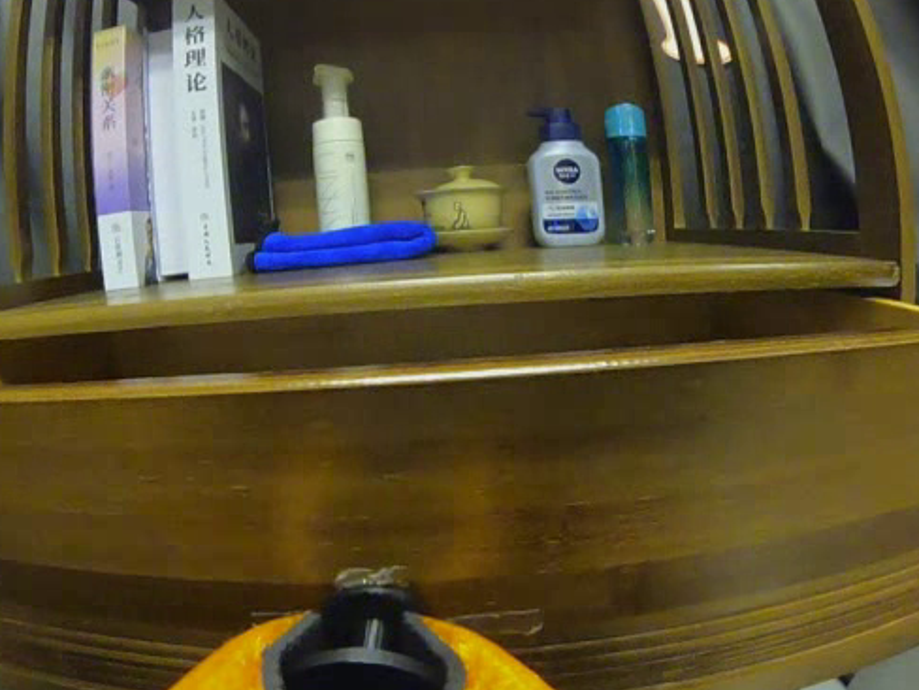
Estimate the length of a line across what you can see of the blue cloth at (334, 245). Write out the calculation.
Actual size ≈ 13.3 cm
Edges: (254, 253), (434, 237)
Apparent size = √((434 − 254)² + (253 − 237)²) = 181 px
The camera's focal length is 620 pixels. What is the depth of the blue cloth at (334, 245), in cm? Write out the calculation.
Distance from the camera = focal length × actual size / apparent size = 620 × 13.3 / 181 = 45.6 cm
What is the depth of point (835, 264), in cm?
23.9
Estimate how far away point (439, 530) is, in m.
0.141
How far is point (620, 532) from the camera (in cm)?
13.9
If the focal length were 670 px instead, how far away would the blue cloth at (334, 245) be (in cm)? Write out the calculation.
Distance from the camera = focal length × actual size / apparent size = 670 × 13.3 / 181 = 49.2 cm
